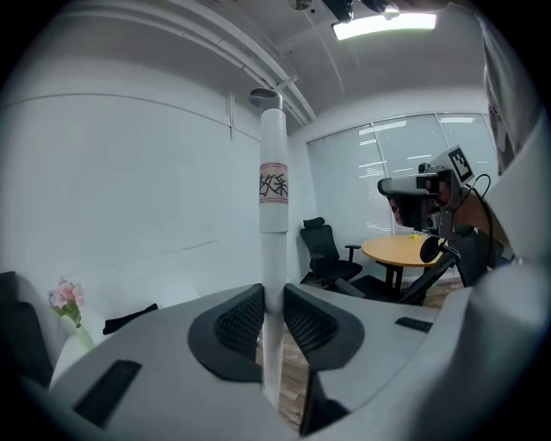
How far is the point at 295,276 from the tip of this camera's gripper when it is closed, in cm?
192.9

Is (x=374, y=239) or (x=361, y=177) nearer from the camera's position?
(x=374, y=239)

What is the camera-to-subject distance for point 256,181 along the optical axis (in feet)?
4.31

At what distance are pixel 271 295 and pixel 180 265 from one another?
845 mm

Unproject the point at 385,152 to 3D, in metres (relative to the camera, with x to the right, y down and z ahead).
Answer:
(1.559, -0.947, 1.346)

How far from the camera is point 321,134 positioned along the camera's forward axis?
1.80 meters

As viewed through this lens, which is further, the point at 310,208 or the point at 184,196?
the point at 310,208

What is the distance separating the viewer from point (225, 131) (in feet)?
3.34

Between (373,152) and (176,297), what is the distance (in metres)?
2.61

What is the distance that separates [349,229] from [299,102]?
6.490ft

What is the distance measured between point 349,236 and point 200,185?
1993 mm

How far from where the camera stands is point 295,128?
203.4 cm

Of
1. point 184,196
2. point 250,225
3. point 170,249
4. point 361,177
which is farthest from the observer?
point 361,177

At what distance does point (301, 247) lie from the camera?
80.82 inches

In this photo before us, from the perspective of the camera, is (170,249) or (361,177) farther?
(361,177)

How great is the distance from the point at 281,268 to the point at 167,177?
3.000 feet

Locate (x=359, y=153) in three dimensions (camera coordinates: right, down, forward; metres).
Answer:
(1.254, -0.976, 1.557)

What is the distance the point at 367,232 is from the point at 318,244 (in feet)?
2.42

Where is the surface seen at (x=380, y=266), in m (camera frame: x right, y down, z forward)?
(1.584, 0.671, 1.524)

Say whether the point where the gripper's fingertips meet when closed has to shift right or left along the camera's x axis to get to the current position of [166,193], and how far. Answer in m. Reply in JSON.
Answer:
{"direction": "left", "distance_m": 0.651}

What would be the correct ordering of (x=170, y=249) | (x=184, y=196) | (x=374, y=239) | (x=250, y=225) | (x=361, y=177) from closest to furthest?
(x=170, y=249)
(x=184, y=196)
(x=250, y=225)
(x=374, y=239)
(x=361, y=177)

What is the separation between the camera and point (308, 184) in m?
2.05

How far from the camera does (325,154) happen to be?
184.6 cm

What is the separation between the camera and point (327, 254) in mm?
1739

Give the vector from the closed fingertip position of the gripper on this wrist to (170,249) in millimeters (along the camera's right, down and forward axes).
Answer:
(-617, 117, 541)

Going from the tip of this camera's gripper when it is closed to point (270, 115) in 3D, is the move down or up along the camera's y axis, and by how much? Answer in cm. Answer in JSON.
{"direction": "up", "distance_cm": 14.5}

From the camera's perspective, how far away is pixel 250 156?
1.28m
